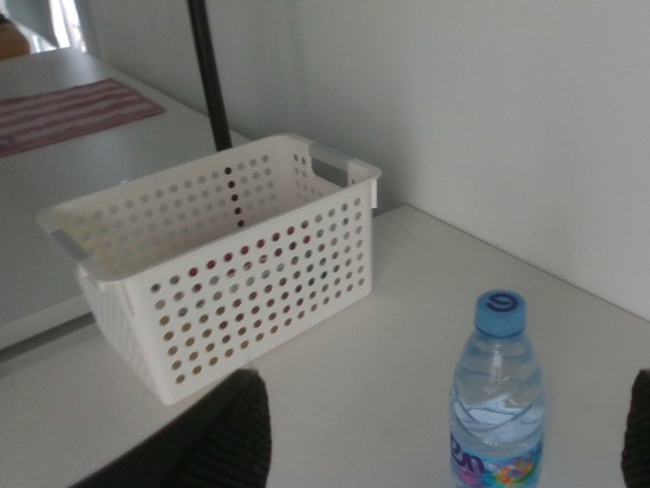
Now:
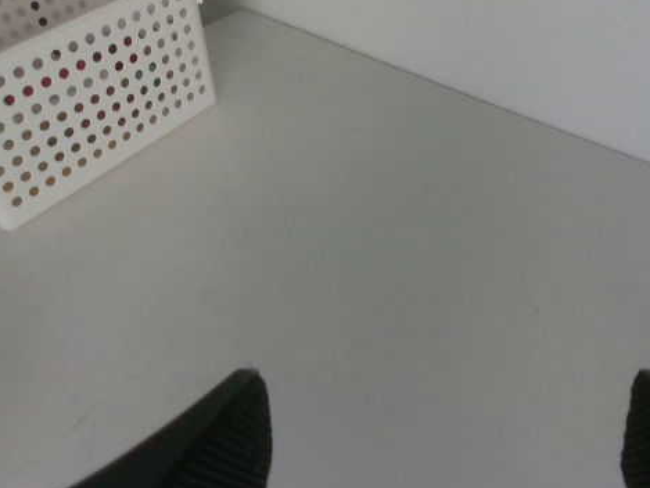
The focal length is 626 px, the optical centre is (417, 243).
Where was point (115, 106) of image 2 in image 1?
[284, 295]
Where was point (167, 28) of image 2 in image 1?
[341, 228]
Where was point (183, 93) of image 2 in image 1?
[344, 285]
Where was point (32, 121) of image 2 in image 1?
[211, 306]
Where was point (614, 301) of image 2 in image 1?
out of view
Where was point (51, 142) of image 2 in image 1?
[223, 325]
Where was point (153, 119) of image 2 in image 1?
[313, 308]
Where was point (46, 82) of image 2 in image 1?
[231, 273]
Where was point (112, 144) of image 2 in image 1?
[274, 329]
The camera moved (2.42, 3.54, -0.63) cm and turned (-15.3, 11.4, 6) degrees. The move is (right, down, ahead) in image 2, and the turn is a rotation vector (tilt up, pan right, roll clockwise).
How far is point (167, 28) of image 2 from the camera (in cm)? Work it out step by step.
Match in image 1: (341, 228)
Lens distortion: small
Without the rotation = (341, 228) rotated by (15.3, -11.4, -6) degrees = (192, 66)
Parallax in y = 66 - 28 = 38 px
Pixels from centre = 66 - 243 = -177 px
Depth = (focal length * move down - pixels from centre * move ahead) / parallax = (626 * 3.54 - (-177) * (-0.63)) / 38 = (2216.04 - 111.51) / 38 = 2104.53 / 38 = 55.4 cm
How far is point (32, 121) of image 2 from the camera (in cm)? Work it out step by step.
Match in image 1: (211, 306)
Lens distortion: small
Without the rotation = (211, 306) rotated by (15.3, -11.4, -6) degrees = (59, 166)
Parallax in y = 166 - 121 = 45 px
Pixels from centre = 166 - 243 = -77 px
Depth = (focal length * move down - pixels from centre * move ahead) / parallax = (626 * 3.54 - (-77) * (-0.63)) / 45 = (2216.04 - 48.51) / 45 = 2167.53 / 45 = 48.2 cm
